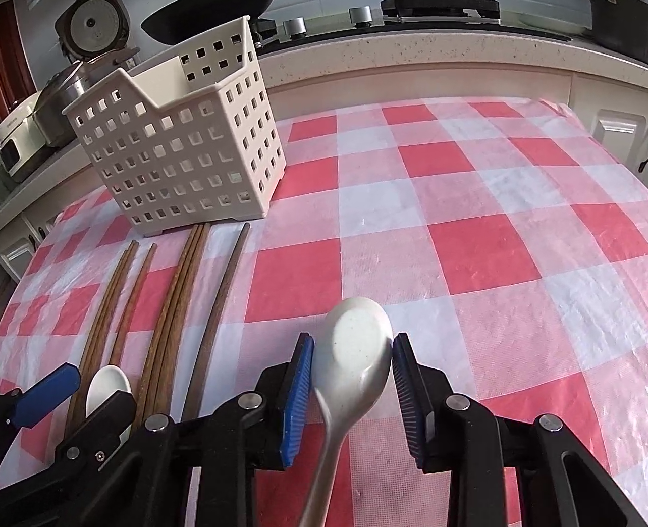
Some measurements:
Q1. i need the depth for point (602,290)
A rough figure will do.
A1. approx. 0.13 metres

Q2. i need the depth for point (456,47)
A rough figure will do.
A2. approx. 0.29 metres

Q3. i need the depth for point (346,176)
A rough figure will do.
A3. approx. 0.25 metres

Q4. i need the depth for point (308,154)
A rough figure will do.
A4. approx. 0.30 metres

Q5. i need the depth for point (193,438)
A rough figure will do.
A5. approx. 0.07 metres

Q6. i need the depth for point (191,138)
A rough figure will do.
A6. approx. 0.19 metres

